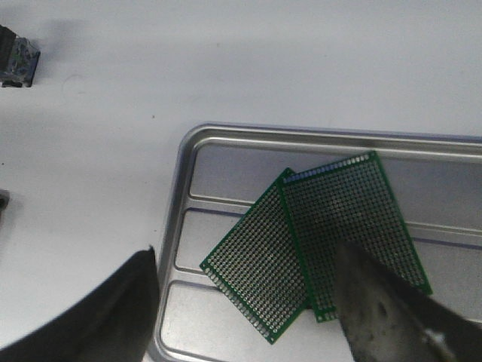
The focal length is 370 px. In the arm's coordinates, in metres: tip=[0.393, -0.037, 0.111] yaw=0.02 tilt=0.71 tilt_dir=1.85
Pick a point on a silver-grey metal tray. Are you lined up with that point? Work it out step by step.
Silver-grey metal tray: at (228, 164)
Where the gripper would land if lowered straight down: (286, 283)
Offset right in the picture ≈ -0.033 m
Offset up in the picture ≈ 0.075 m
Picture right, in the arm's axes = (cos(yaw), sin(yaw)) = (cos(0.02), sin(0.02)) = (1.000, 0.020)
Picture up, in the arm's axes = (-sin(yaw), cos(yaw)) = (-0.020, 1.000)
Move = offset right × picture right + offset up × picture up = -0.033 × (1.000, 0.020) + 0.075 × (-0.020, 1.000) = (-0.035, 0.074) m
Goal = tip + move = (0.393, -0.037) + (-0.035, 0.074) = (0.358, 0.037) m
Distance to move = √((-0.035)² + 0.074²) = 0.082 m
Lined up (within 0.02 m)? 0.082 ≥ 0.02, so no
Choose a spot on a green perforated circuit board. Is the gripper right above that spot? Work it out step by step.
Green perforated circuit board: at (339, 201)
Where the gripper would land if lowered straight down: (286, 283)
Offset right in the picture ≈ 0.033 m
Offset up in the picture ≈ 0.044 m
Picture right, in the arm's axes = (cos(yaw), sin(yaw)) = (cos(0.02), sin(0.02)) = (1.000, 0.020)
Picture up, in the arm's axes = (-sin(yaw), cos(yaw)) = (-0.020, 1.000)
Move = offset right × picture right + offset up × picture up = 0.033 × (1.000, 0.020) + 0.044 × (-0.020, 1.000) = (0.032, 0.045) m
Goal = tip + move = (0.393, -0.037) + (0.032, 0.045) = (0.425, 0.008) m
Distance to move = √(0.032² + 0.045²) = 0.055 m
Lined up (within 0.02 m)? 0.055 ≥ 0.02, so no
